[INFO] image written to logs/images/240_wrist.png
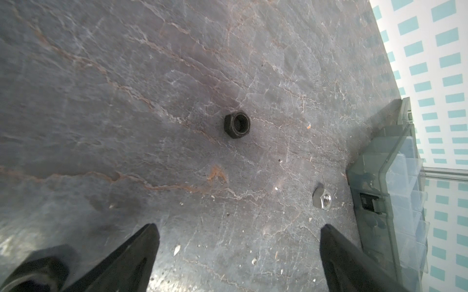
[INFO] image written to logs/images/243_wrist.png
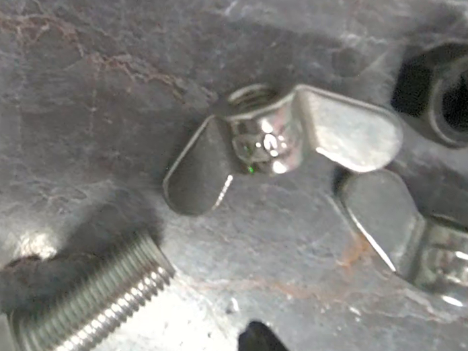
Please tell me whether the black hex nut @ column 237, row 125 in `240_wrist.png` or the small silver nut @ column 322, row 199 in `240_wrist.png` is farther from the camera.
small silver nut
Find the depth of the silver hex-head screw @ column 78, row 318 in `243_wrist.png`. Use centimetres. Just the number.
11.4
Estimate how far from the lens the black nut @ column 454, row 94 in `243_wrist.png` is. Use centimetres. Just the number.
13.0
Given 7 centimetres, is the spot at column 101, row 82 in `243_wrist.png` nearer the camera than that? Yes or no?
no
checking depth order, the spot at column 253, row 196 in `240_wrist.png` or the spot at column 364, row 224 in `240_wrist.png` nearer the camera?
spot at column 253, row 196 in `240_wrist.png`
